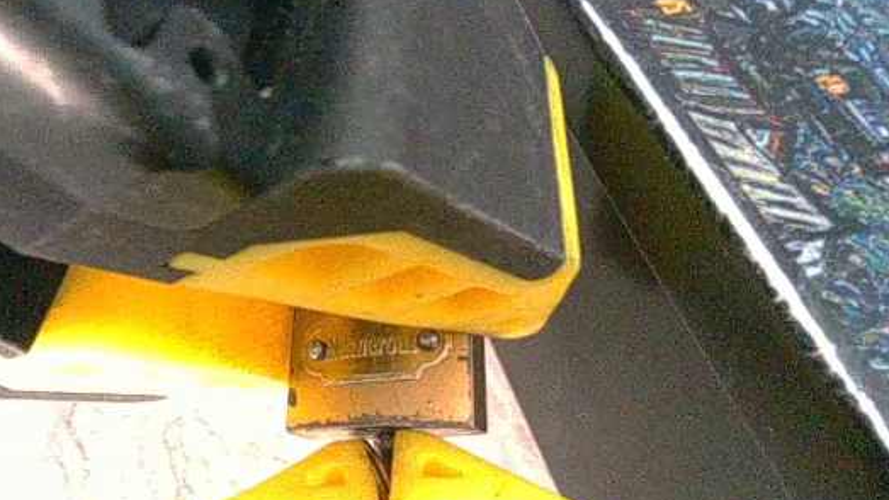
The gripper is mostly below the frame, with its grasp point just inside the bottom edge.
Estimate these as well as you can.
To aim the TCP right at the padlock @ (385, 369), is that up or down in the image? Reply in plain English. Camera frame says up.
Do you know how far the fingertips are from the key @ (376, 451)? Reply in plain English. Around 0.7cm to the key @ (376, 451).
